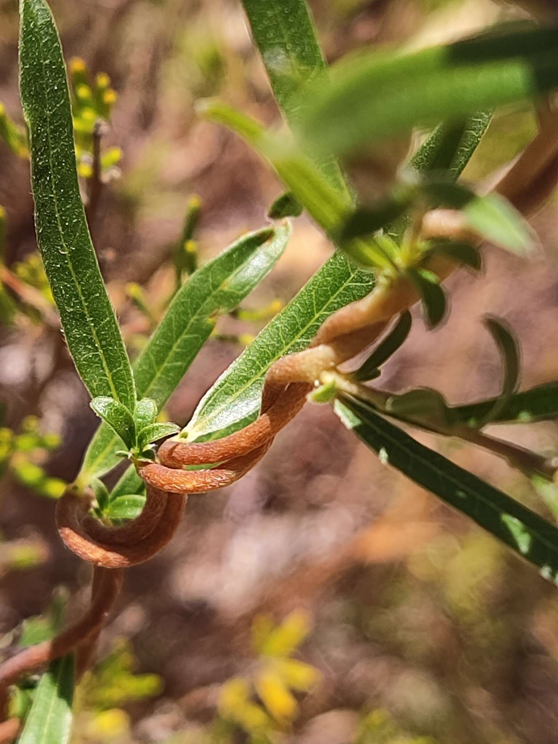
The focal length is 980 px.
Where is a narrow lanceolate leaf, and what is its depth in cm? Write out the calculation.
Location: (191, 327)
Opposite edges: (80, 478), (276, 226)
Apparent size = sqrt((276 - 80)**2 + (478 - 226)**2) = 319 px
Physical size ~ 3.6 cm
Distance = focal length * physical size / apparent size = 980 * 3.6 / 319 = 11.1 cm
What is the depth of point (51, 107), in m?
0.093
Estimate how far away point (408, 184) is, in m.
0.074
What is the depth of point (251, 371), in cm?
10.2
